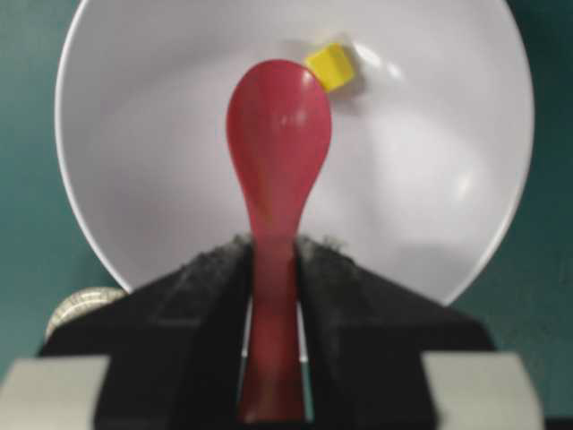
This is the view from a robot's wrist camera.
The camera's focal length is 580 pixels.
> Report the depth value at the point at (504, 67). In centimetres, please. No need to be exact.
The photo places the point at (504, 67) at a depth of 18 centimetres.
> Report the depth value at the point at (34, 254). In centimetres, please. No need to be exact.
The photo places the point at (34, 254) at a depth of 28 centimetres.
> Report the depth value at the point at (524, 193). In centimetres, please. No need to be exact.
The photo places the point at (524, 193) at a depth of 25 centimetres.
